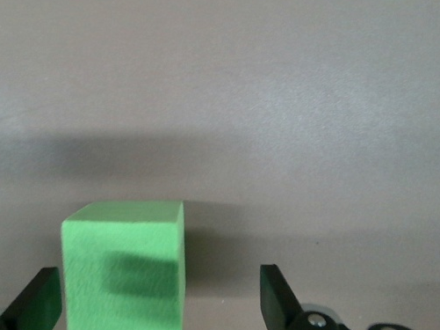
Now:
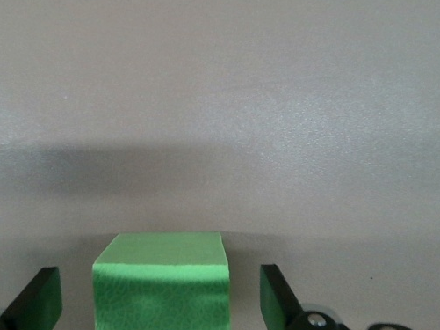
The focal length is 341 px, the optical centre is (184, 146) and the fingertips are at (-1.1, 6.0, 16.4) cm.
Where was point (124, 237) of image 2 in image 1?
[97, 204]
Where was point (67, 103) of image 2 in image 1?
[47, 84]
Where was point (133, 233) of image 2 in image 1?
[106, 201]
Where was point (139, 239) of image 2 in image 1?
[109, 205]
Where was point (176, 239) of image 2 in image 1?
[144, 207]
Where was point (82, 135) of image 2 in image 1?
[61, 114]
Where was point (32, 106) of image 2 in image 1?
[16, 86]
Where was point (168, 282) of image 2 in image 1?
[125, 237]
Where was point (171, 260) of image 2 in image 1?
[131, 219]
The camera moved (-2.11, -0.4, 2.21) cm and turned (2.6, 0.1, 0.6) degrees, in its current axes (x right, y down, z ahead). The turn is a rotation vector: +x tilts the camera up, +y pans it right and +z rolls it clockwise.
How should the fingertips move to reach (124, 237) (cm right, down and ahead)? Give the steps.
Same point in image 1: (97, 204)
Lens distortion: small
Corrected for the turn = (97, 204) rotated by (-2.6, -0.1, -0.6) degrees = (96, 221)
Parallax in x = 96 − 124 = -28 px
Pixels from centre = 96 − 184 = -88 px
Depth = (focal length × move right − pixels from centre × move ahead) ÷ parallax = (341 × (-2.11) − (-88) × 2.21) ÷ (-28) = (-719.51 − (-194.48)) ÷ (-28) = -525.03 ÷ (-28) = 18.8 cm
Right of the camera = (x − centre x) × depth ÷ focal length = (124 − 184) × 18.8 ÷ 341 = -3.3 cm
Down from the camera = (y − centre y) × depth ÷ focal length = (237 − 146) × 18.8 ÷ 341 = 5.0 cm
Offset = (right, down, depth) − fingertips = (-3.3, 5.0, 18.8) − (-1.1, 6.0, 16.4) = (-2.2, -1.0, 2.4) cm
Between the fingers? no
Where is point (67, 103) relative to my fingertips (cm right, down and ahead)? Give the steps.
Same point in image 1: (47, 84)
Lens distortion: small
Corrected for the turn = (47, 84) rotated by (-2.6, -0.1, -0.6) degrees = (47, 101)
Parallax in x = 47 − 67 = -20 px
Pixels from centre = 47 − 184 = -137 px
Depth = (focal length × move right − pixels from centre × move ahead) ÷ parallax = (341 × (-2.11) − (-137) × 2.21) ÷ (-20) = (-719.51 − (-302.77)) ÷ (-20) = -416.74 ÷ (-20) = 20.8 cm
Right of the camera = (x − centre x) × depth ÷ focal length = (67 − 184) × 20.8 ÷ 341 = -7.1 cm
Down from the camera = (y − centre y) × depth ÷ focal length = (103 − 146) × 20.8 ÷ 341 = -2.6 cm
Offset = (right, down, depth) − fingertips = (-7.1, -2.6, 20.8) − (-1.1, 6.0, 16.4) = (-6.0, -8.6, 4.4) cm
Between the fingers? no
